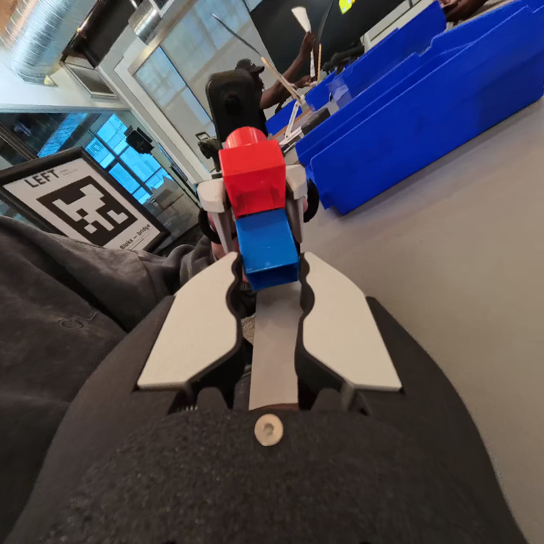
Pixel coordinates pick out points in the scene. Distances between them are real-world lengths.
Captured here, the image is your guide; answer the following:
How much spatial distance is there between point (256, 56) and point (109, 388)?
5.256 m

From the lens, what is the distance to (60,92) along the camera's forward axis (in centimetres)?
289.1

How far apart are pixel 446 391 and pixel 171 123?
5.727 m

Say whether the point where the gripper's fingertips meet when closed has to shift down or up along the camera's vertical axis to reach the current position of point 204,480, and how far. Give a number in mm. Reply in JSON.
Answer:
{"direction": "down", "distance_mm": 48}

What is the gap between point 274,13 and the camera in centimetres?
279.4

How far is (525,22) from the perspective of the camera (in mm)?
230

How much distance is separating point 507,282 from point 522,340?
0.152ft

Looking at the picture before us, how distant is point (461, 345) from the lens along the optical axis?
0.492 feet

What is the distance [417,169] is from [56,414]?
19.66 inches

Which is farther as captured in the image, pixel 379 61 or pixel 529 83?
pixel 379 61

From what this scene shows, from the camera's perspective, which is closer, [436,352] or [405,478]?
[405,478]

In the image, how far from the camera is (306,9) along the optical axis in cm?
279.2

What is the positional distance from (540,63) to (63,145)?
5.698 meters

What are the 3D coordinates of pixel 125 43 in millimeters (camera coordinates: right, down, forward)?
(-2314, -3625, 3616)

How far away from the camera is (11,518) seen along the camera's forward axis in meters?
0.169

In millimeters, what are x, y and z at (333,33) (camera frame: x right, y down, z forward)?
(788, -3030, 2904)

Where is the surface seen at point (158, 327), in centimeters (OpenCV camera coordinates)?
(-3.9, 1.9, 7.8)

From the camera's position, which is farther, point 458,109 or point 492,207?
point 458,109

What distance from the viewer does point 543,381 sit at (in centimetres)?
11.8

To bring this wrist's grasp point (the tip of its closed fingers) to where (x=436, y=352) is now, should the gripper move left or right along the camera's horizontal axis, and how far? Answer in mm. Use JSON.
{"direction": "right", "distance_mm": 113}

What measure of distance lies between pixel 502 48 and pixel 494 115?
67 mm

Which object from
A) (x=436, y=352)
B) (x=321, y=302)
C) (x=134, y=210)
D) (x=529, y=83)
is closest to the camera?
(x=321, y=302)

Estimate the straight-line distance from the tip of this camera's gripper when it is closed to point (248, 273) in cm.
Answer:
2.1

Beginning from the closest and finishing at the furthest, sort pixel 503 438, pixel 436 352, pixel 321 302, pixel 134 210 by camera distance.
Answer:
pixel 321 302
pixel 503 438
pixel 436 352
pixel 134 210

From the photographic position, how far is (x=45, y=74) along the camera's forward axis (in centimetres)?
269.7

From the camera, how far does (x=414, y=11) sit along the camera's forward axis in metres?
3.584

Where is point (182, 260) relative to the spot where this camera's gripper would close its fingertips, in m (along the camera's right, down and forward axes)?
(-0.161, -0.011, 0.270)
